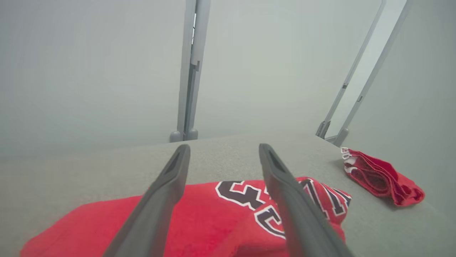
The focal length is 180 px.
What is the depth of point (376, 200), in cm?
33.6
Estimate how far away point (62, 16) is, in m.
0.368
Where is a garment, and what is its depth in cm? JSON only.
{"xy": [371, 171], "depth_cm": 35.4}
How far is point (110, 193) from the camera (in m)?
0.235
